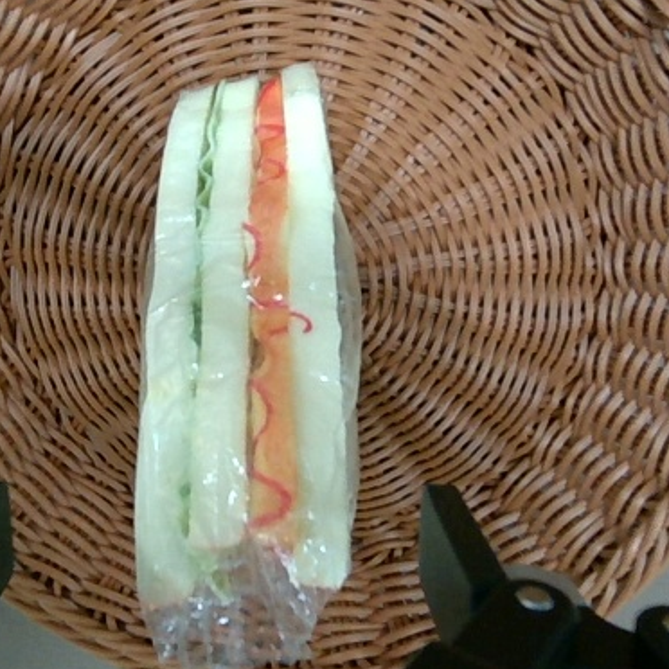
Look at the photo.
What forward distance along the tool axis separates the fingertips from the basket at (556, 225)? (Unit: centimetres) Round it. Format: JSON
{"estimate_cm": 8}
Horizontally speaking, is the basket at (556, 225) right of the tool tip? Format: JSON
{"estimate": true}
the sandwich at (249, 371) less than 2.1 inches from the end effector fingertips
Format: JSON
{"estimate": true}
